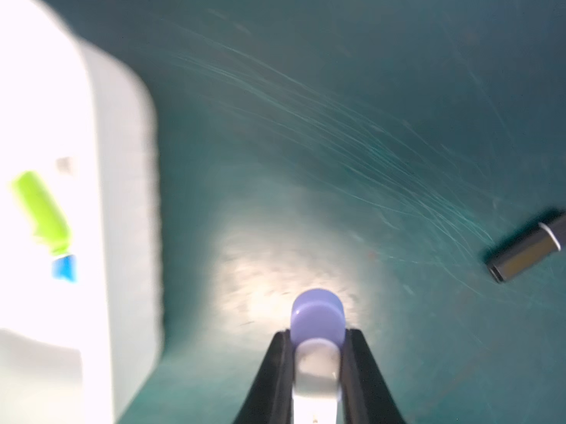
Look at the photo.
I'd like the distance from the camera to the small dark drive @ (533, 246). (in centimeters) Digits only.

15.2

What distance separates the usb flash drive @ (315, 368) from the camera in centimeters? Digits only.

8.5

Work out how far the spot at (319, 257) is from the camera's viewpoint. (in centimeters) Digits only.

18.3

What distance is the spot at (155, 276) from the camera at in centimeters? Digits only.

19.4

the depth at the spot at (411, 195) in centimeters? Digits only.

16.7

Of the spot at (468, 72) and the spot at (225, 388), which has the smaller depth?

spot at (468, 72)

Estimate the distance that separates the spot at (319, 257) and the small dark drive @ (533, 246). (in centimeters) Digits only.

13.7

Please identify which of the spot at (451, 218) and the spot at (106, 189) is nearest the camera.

spot at (106, 189)

